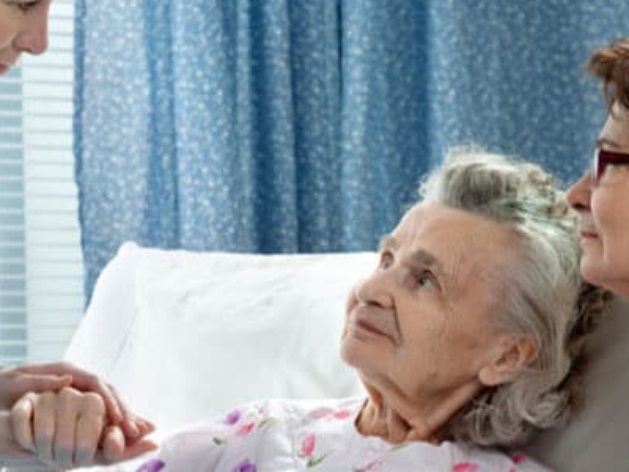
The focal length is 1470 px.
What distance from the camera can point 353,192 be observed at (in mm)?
3134

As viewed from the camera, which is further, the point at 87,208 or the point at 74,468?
the point at 87,208

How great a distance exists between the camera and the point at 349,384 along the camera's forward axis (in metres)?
2.31

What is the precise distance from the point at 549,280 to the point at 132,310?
86cm

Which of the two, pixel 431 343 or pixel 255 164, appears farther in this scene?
pixel 255 164

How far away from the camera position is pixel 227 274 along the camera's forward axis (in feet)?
8.35

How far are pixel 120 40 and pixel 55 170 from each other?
0.40m

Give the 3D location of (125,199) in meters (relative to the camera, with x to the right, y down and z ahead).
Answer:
(-0.40, -0.08, 3.06)

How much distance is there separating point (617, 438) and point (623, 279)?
0.34 metres

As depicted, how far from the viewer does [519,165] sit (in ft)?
6.64

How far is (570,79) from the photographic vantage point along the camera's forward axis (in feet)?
11.0

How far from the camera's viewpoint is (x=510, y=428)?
192cm

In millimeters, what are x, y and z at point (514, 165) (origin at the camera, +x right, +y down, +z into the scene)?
(271, -94, 2017)

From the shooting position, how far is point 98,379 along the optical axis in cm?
156

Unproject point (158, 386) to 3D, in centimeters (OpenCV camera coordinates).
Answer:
(-25, 24, 235)

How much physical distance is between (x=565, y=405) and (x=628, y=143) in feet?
1.44

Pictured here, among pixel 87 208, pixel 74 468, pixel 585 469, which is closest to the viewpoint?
pixel 74 468

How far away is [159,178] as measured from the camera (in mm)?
3116

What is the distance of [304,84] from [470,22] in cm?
39

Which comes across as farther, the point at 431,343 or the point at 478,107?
the point at 478,107

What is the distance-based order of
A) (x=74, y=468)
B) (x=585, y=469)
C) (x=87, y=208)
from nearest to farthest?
(x=74, y=468) → (x=585, y=469) → (x=87, y=208)

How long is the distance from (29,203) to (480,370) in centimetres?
165

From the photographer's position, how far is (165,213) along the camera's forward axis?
122 inches
